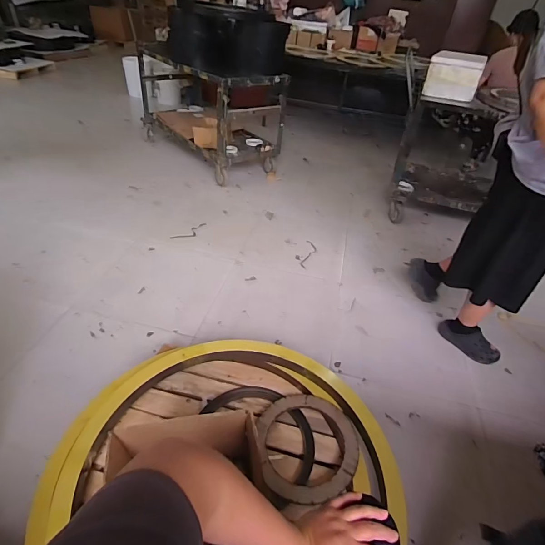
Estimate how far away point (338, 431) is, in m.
1.080
